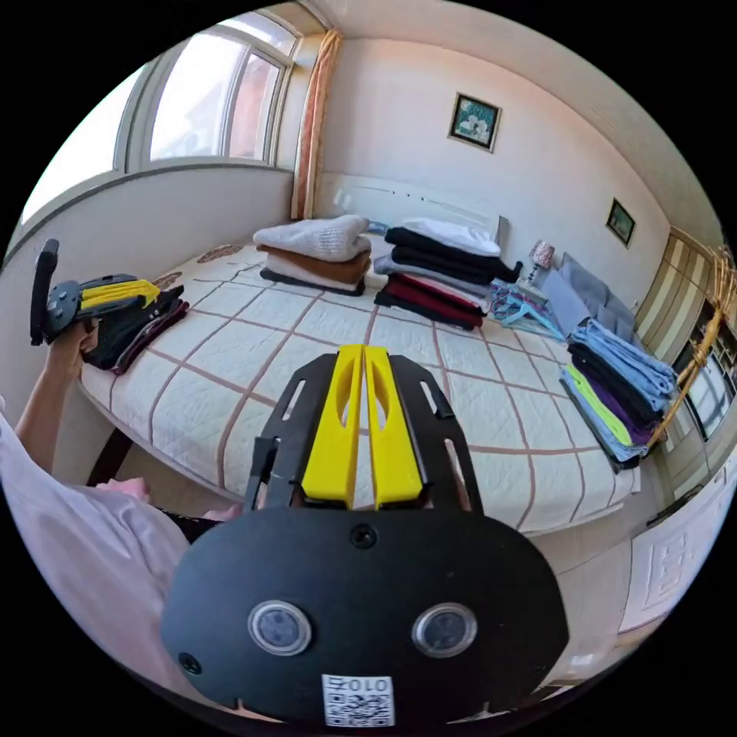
Comparing how far point column 502, row 474 and point column 513, row 234 are from the camera, the farther is point column 513, row 234.
The direct distance between point column 227, row 206 and point column 557, row 435 works out to 67 inches.
Of point column 310, row 461 and point column 227, row 206, the more remote from the camera is point column 227, row 206.
The extra depth of point column 468, row 385 over point column 183, row 441 is 6 inches.
The z-distance from the camera to point column 557, row 435 is 15 inches.
The estimated distance from point column 468, row 385 to point column 502, row 474 is 8 inches.
Going straight from point column 513, row 234 to point column 183, row 441 covers 103 inches.
